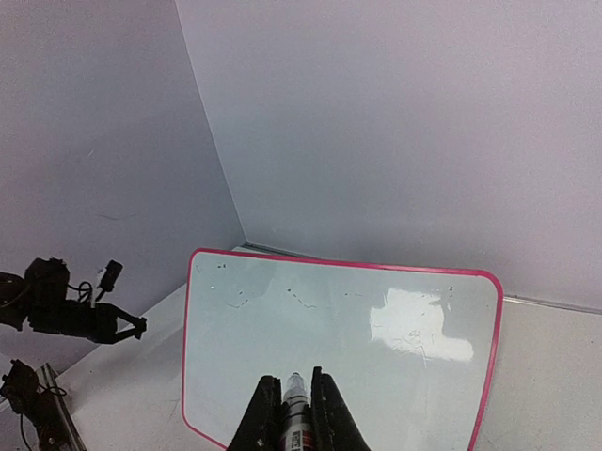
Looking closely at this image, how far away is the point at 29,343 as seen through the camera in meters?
0.597

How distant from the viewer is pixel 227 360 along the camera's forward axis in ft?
1.343

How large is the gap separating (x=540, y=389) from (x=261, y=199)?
2.760ft

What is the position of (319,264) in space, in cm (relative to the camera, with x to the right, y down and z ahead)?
(2.8, 4.3, 35.9)

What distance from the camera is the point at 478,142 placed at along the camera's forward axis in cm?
49.0

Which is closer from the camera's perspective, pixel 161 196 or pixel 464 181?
pixel 464 181

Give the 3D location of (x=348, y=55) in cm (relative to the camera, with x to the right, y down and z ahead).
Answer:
(10.5, -33.2, 56.6)

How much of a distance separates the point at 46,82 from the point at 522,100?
0.990 meters

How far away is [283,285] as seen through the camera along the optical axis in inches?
14.90

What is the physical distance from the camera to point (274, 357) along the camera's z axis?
0.375 meters

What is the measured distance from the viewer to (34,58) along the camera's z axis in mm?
530

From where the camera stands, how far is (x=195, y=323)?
1.434ft

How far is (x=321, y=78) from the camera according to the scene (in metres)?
0.632

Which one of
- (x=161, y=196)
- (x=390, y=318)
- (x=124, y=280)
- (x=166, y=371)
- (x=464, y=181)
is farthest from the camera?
(x=161, y=196)

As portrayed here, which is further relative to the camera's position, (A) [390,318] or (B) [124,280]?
(B) [124,280]

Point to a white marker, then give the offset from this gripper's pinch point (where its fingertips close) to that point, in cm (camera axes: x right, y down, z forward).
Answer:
[297, 406], offset (-0.1, -0.6, -2.1)

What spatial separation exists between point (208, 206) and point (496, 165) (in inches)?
31.62

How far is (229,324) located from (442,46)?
0.546m
